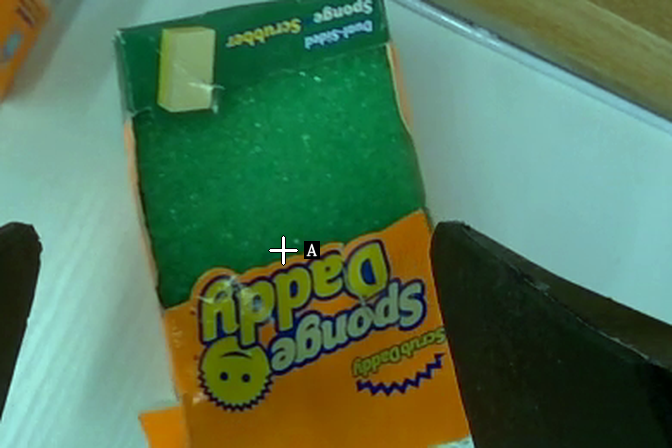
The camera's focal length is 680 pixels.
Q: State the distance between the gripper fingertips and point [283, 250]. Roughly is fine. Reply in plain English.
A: The gap is 2 cm.
